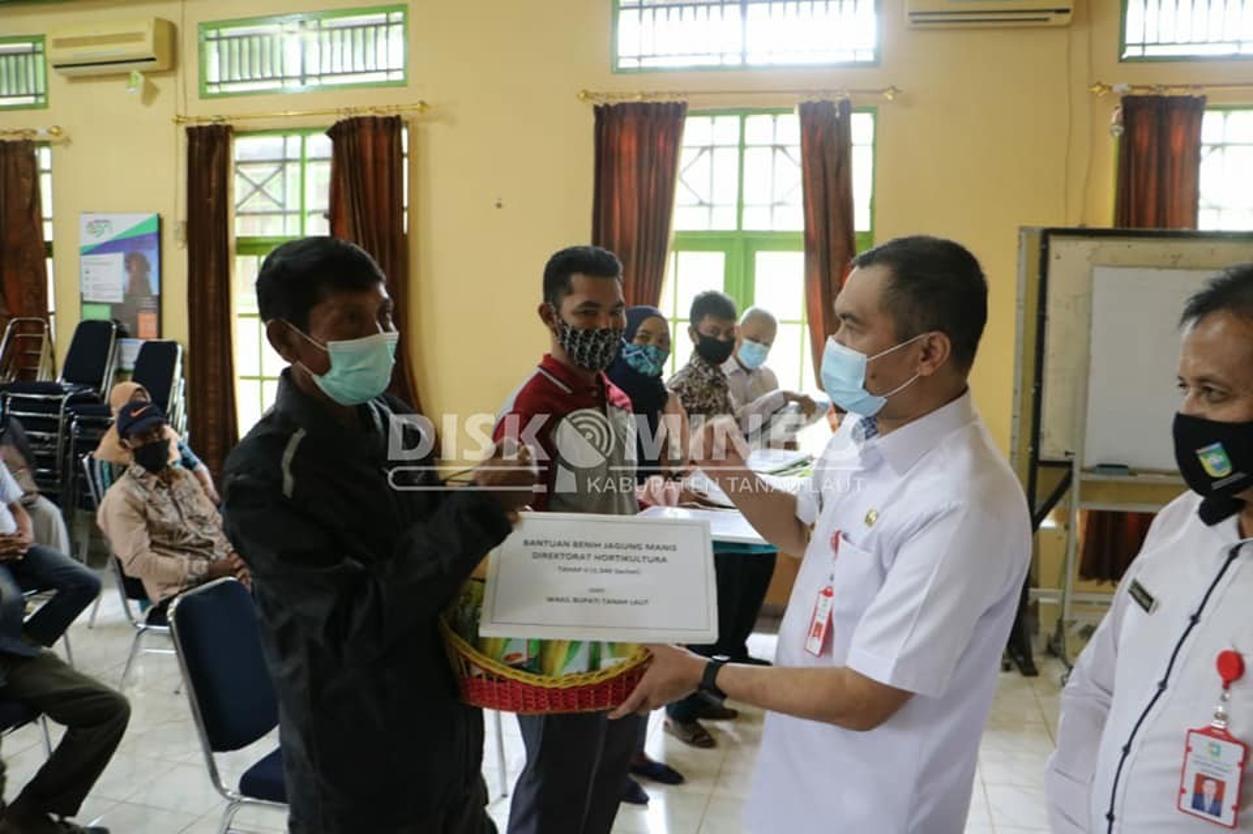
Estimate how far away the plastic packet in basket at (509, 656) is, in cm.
123.7
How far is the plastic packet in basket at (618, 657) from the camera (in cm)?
125.4
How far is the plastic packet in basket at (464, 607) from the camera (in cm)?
129.7
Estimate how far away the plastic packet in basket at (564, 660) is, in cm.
124.4
